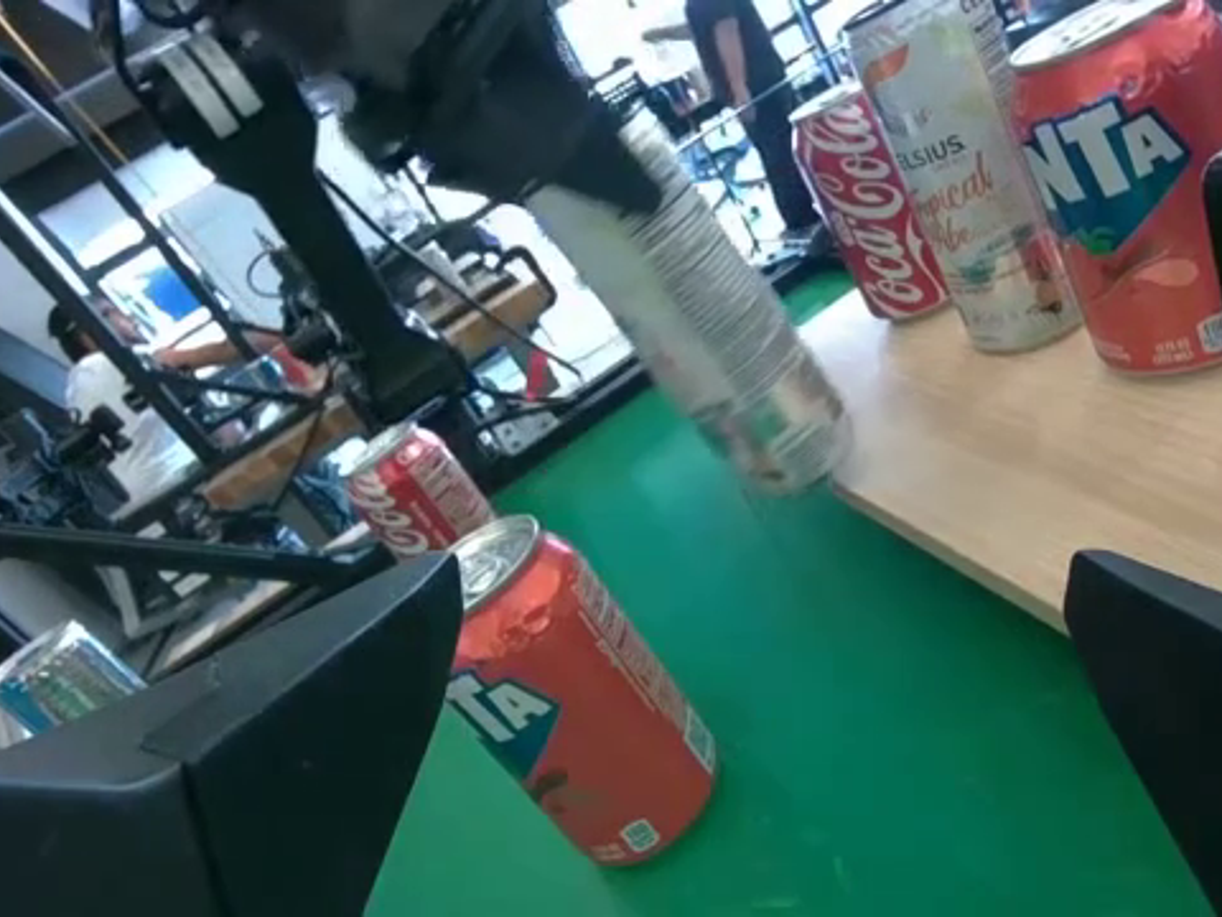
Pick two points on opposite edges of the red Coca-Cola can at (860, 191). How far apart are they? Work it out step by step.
Physical size: about 12.3 cm
Opposite edges: (818, 98), (917, 316)
Apparent size = sqrt((917 - 818)^2 + (316 - 98)^2) = 239 px
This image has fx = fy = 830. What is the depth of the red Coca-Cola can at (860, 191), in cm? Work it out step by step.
Depth = focal length * physical size / apparent size = 830 * 12.3 / 239 = 42.7 cm
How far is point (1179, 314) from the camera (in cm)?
27.7
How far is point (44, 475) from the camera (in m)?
1.820
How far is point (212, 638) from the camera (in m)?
0.682
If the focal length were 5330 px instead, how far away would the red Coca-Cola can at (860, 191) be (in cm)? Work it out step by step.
Depth = focal length * physical size / apparent size = 5330 * 12.3 / 239 = 274.3 cm
